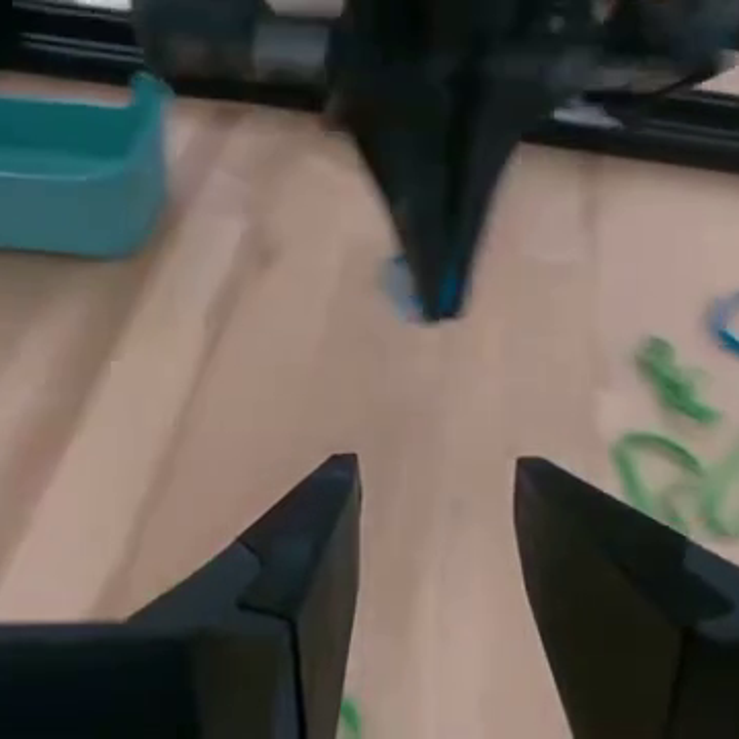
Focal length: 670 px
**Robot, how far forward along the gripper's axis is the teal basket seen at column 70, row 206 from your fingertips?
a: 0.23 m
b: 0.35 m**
a

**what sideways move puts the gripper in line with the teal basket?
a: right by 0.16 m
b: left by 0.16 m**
b

